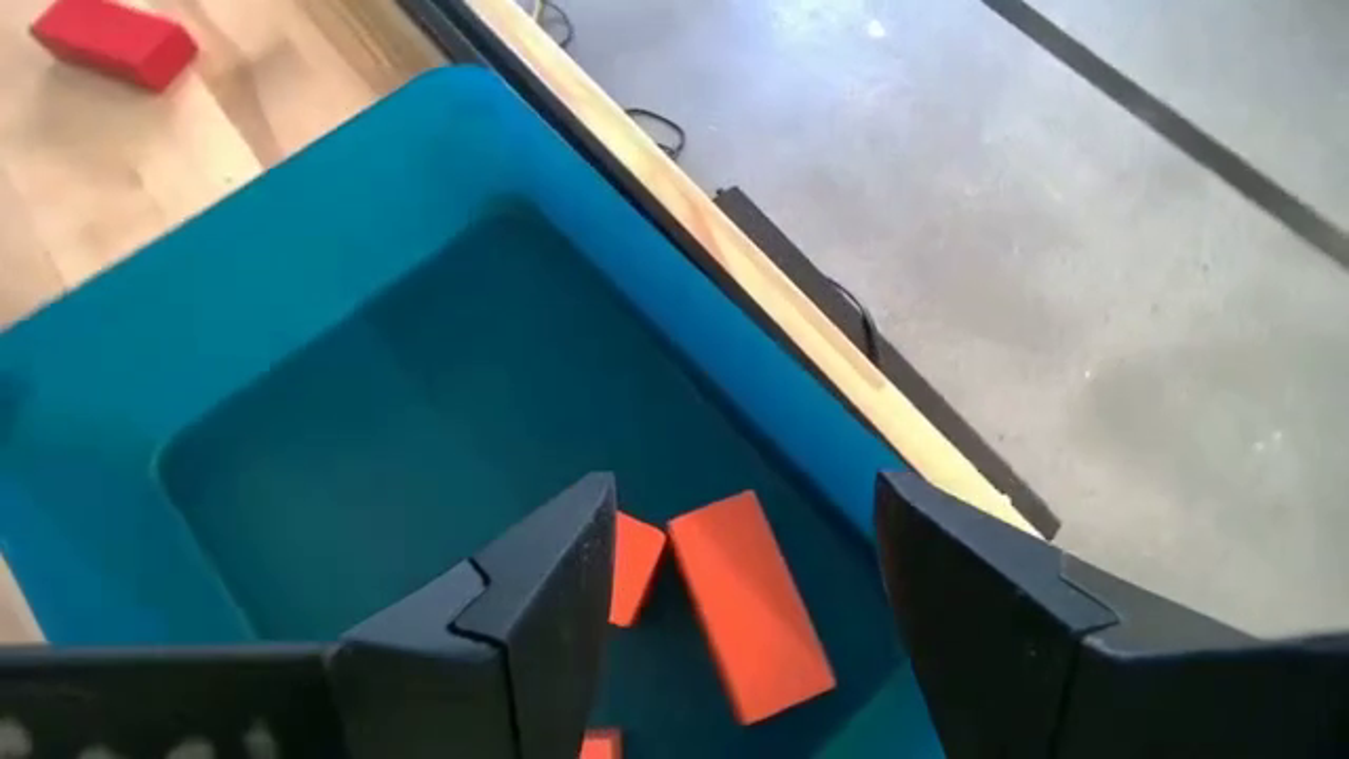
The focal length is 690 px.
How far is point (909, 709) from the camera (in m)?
0.218
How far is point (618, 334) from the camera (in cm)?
26.8
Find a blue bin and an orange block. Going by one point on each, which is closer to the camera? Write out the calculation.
Blue bin: pixel (418, 336), depth: about 26.6 cm
Orange block: pixel (774, 671), depth: about 19.2 cm
Compare the depths: 19.2 < 26.6
Closer to the camera: orange block
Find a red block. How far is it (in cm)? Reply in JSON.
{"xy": [110, 39], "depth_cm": 30.6}
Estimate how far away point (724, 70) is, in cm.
143.7
